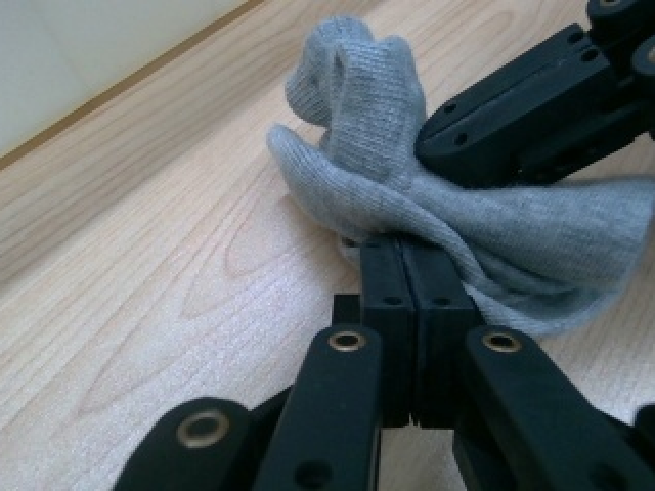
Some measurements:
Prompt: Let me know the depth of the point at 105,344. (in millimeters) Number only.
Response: 114

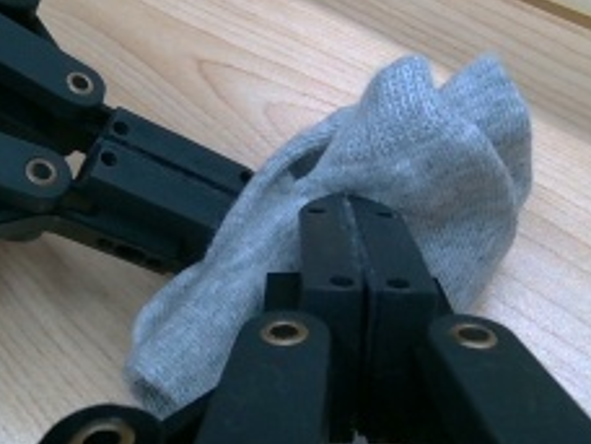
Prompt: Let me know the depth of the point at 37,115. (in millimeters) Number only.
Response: 109

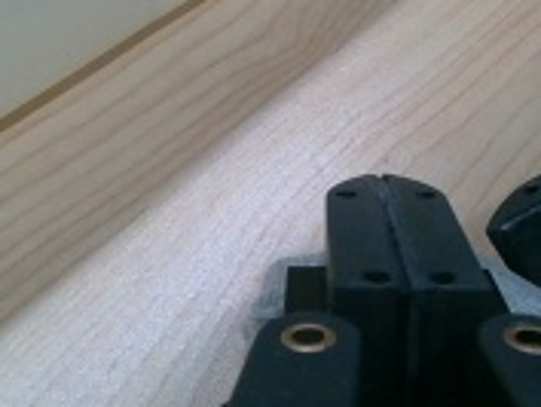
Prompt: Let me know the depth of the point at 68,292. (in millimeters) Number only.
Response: 134

